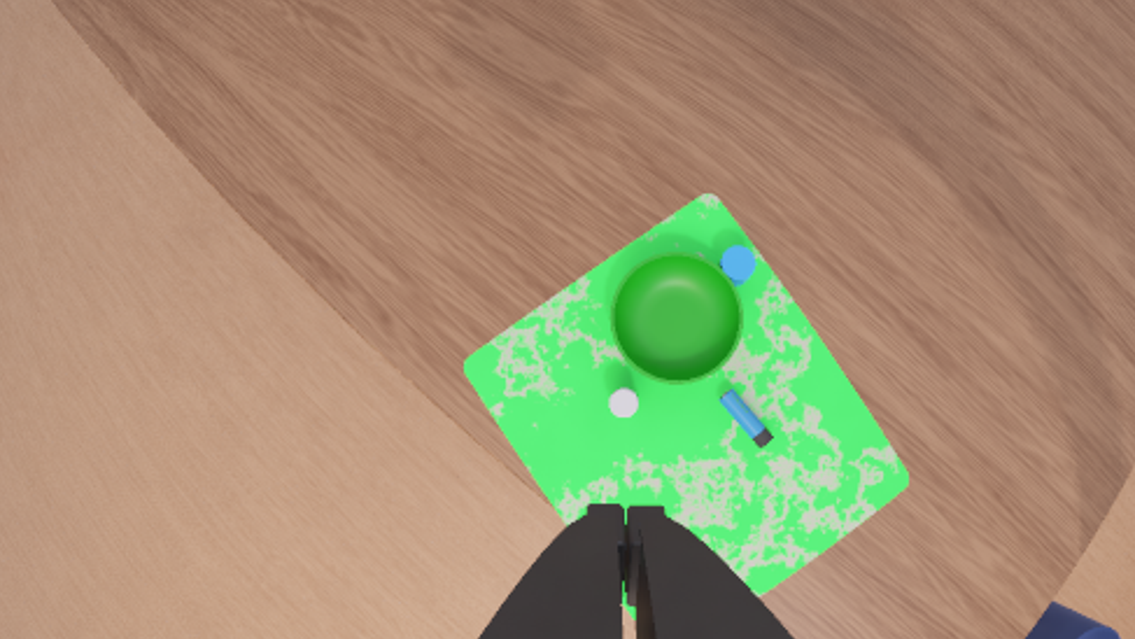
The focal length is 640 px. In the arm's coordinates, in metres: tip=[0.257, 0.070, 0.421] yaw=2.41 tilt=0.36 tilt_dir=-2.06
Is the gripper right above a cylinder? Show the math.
Cylinder: at (623, 402)
Going straight down, the gripper lands at: (640, 449)
Gap right in the image ≈ -0.014 m
Gap up in the image ≈ 0.036 m
Image right, in the arm's axes = (cos(yaw), sin(yaw)) = (cos(2.41), sin(2.41)) = (-0.744, 0.668)
Image up, in the arm's axes = (-sin(yaw), cos(yaw)) = (-0.668, -0.744)
Move = gap right · image right + gap up · image up = -0.014 · (-0.744, 0.668) + 0.036 · (-0.668, -0.744) = (-0.014, -0.036) m
Goal = tip + move = (0.257, 0.070) + (-0.014, -0.036) = (0.243, 0.034) m
Length of the move = √((-0.014)² + (-0.036)²) = 0.039 m
Lined up (within 0.02 m)? 0.039 ≥ 0.02, so no
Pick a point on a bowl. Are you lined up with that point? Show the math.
Bowl: at (677, 318)
Going straight down, the gripper lands at: (640, 449)
Gap right in the image ≈ 0.025 m
Gap up in the image ≈ 0.103 m
Image right, in the arm's axes = (cos(yaw), sin(yaw)) = (cos(2.41), sin(2.41)) = (-0.744, 0.668)
Image up, in the arm's axes = (-sin(yaw), cos(yaw)) = (-0.668, -0.744)
Move = gap right · image right + gap up · image up = 0.025 · (-0.744, 0.668) + 0.103 · (-0.668, -0.744) = (-0.087, -0.060) m
Goal = tip + move = (0.257, 0.070) + (-0.087, -0.060) = (0.170, 0.010) m
Length of the move = √((-0.087)² + (-0.060)²) = 0.106 m
Lined up (within 0.02 m)? 0.106 ≥ 0.02, so no
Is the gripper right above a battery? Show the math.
Battery: at (746, 418)
Going straight down, the gripper lands at: (640, 449)
Gap right in the image ≈ 0.080 m
Gap up in the image ≈ 0.026 m
Image right, in the arm's axes = (cos(yaw), sin(yaw)) = (cos(2.41), sin(2.41)) = (-0.744, 0.668)
Image up, in the arm's axes = (-sin(yaw), cos(yaw)) = (-0.668, -0.744)
Move = gap right · image right + gap up · image up = 0.080 · (-0.744, 0.668) + 0.026 · (-0.668, -0.744) = (-0.077, 0.034) m
Goal = tip + move = (0.257, 0.070) + (-0.077, 0.034) = (0.180, 0.104) m
Length of the move = √((-0.077)² + 0.034²) = 0.084 m
Lined up (within 0.02 m)? 0.084 ≥ 0.02, so no
